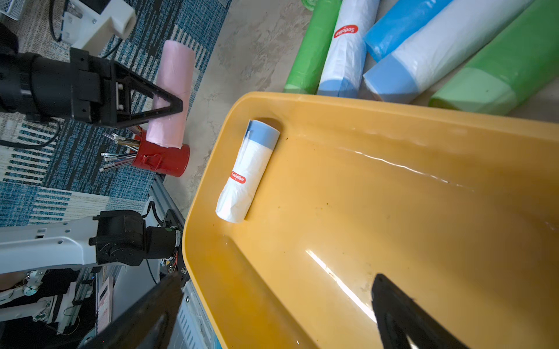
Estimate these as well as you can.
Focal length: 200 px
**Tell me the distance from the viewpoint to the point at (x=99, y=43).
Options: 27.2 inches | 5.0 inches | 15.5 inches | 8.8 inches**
8.8 inches

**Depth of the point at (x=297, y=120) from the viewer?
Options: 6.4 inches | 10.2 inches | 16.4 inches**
10.2 inches

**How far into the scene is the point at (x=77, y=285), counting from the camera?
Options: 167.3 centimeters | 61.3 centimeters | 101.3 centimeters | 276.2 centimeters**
101.3 centimeters

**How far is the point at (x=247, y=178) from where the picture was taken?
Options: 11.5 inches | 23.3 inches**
11.5 inches

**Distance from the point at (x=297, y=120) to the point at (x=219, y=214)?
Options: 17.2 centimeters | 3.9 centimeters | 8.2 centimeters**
17.2 centimeters

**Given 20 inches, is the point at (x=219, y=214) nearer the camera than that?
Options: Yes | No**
Yes

